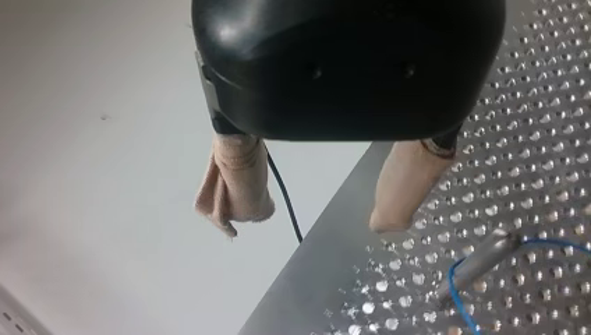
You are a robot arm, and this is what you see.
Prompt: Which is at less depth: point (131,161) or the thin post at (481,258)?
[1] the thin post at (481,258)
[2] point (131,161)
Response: [1] the thin post at (481,258)

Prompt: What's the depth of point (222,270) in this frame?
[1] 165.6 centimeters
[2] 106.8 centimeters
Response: [2] 106.8 centimeters

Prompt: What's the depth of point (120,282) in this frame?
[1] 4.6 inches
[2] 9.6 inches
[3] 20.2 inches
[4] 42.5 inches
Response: [4] 42.5 inches

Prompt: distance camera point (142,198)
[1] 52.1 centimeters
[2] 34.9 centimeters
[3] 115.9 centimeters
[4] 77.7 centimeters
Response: [3] 115.9 centimeters

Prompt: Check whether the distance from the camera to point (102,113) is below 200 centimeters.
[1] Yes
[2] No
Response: [1] Yes

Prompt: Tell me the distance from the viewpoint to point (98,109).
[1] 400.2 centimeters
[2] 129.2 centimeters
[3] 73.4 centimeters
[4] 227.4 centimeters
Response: [2] 129.2 centimeters

